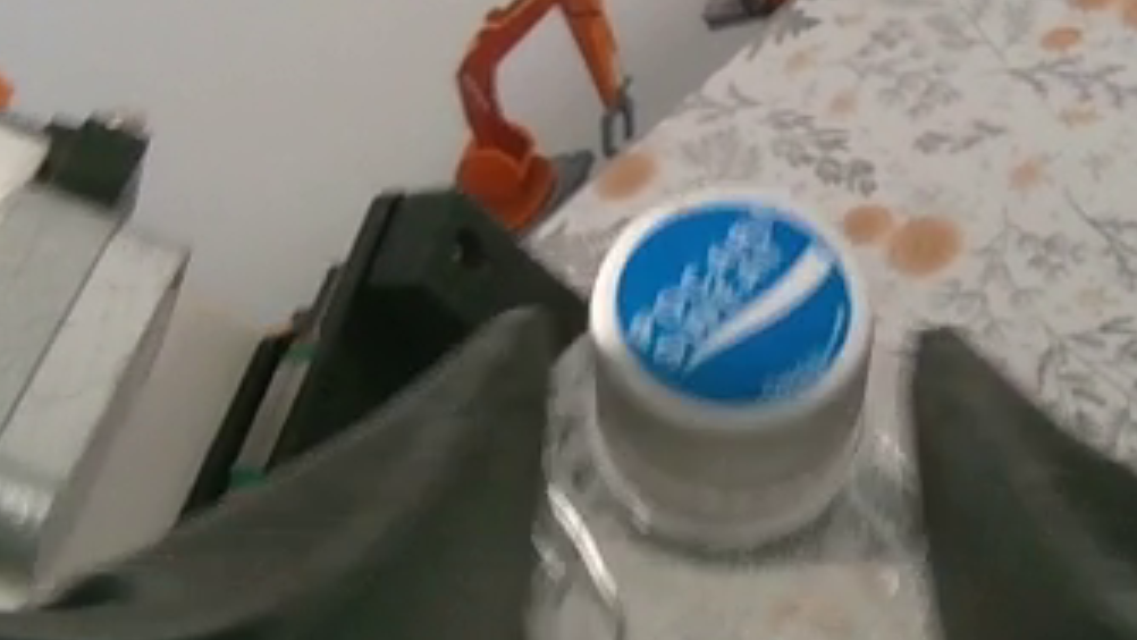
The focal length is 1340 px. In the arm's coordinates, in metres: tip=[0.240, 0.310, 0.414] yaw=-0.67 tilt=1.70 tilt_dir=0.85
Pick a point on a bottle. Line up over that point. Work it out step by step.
Bottle: pixel (723, 597)
Spot straight below the gripper: (726, 347)
Offset right in the image ~ -0.012 m
Offset up in the image ~ -0.012 m
Image right, in the arm's axes = (cos(yaw), sin(yaw)) = (cos(-0.67), sin(-0.67)) = (0.784, -0.621)
Image up, in the arm's axes = (-sin(yaw), cos(yaw)) = (0.621, 0.784)
Move = offset right * image right + offset up * image up = -0.012 * (0.784, -0.621) + (-0.012) * (0.621, 0.784) = (-0.017, -0.002) m
Target = tip + move = (0.240, 0.310) + (-0.017, -0.002) = (0.223, 0.308) m
Length of the move = sqrt((-0.017)**2 + (-0.002)**2) = 0.017 m
Lined up already (within 0.02 m)? 0.017 < 0.02, so yes
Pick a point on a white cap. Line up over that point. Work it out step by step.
White cap: pixel (730, 314)
Spot straight below the gripper: (726, 347)
Offset right in the image ~ 0.005 m
Offset up in the image ~ -0.008 m, after correcting for the viewing angle (in raw pixels, the point is above the landing spot)
Image right, in the arm's axes = (cos(yaw), sin(yaw)) = (cos(-0.67), sin(-0.67)) = (0.784, -0.621)
Image up, in the arm's axes = (-sin(yaw), cos(yaw)) = (0.621, 0.784)
Move = offset right * image right + offset up * image up = 0.005 * (0.784, -0.621) + (-0.008) * (0.621, 0.784) = (-0.001, -0.009) m
Target = tip + move = (0.240, 0.310) + (-0.001, -0.009) = (0.239, 0.301) m
Length of the move = sqrt((-0.001)**2 + (-0.009)**2) = 0.009 m
Lined up already (within 0.02 m)? 0.009 < 0.02, so yes
